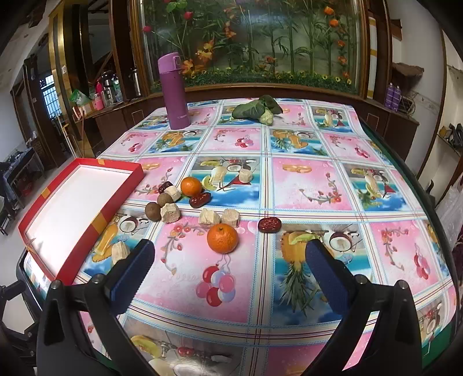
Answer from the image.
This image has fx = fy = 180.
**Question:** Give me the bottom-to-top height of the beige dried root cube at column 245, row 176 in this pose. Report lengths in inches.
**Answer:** 0.6 inches

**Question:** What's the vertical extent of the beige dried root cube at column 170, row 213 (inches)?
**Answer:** 0.8 inches

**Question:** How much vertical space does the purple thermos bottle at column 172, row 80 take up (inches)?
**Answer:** 8.1 inches

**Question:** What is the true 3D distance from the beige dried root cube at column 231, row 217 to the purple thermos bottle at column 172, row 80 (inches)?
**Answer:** 15.4 inches

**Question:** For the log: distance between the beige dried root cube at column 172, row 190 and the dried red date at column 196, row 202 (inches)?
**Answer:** 1.7 inches

